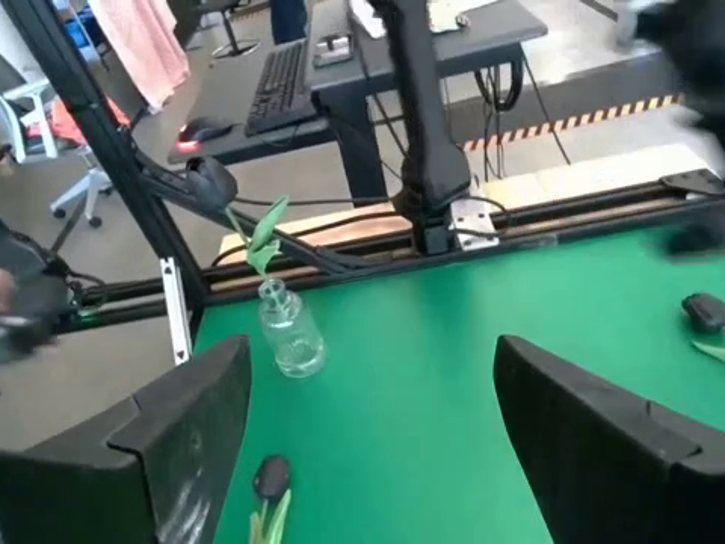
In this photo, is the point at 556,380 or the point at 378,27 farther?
the point at 378,27

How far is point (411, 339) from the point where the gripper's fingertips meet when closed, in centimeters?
52.4

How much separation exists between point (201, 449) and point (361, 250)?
683 mm

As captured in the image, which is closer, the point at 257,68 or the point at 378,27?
the point at 378,27

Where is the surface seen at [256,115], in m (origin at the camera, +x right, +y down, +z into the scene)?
(-0.233, -0.341, 1.052)

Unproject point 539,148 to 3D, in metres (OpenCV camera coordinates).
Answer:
(0.885, -0.617, 2.503)

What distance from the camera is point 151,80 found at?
151.56 inches

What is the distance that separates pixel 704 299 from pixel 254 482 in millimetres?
518

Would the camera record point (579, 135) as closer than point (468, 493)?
No

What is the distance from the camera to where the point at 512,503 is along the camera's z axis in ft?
1.499

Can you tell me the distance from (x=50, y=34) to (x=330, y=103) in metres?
0.584

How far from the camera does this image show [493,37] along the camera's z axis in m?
0.940

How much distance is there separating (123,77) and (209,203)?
4.117 metres

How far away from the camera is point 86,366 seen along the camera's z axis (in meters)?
1.961

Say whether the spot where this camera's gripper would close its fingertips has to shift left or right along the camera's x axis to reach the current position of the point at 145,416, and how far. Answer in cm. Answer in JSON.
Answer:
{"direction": "left", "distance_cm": 3.3}

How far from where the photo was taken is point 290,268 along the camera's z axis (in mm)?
750

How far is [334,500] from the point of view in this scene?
488mm

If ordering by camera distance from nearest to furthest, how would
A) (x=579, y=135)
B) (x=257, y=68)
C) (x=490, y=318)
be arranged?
(x=490, y=318) → (x=257, y=68) → (x=579, y=135)

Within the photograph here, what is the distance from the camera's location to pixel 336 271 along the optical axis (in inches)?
27.96

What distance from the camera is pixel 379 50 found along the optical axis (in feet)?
3.365

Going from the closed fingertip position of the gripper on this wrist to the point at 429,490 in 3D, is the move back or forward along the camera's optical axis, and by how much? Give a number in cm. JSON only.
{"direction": "forward", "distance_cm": 37.0}

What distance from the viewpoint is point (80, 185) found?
9.952 feet

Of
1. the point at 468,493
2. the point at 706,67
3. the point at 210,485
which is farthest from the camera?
the point at 468,493

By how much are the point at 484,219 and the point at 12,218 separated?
3.533m

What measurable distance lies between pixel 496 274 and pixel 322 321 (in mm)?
247

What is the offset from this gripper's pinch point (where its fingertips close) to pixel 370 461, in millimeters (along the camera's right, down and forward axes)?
(5, 180, 403)

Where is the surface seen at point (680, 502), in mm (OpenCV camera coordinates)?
(37, 27, 59)
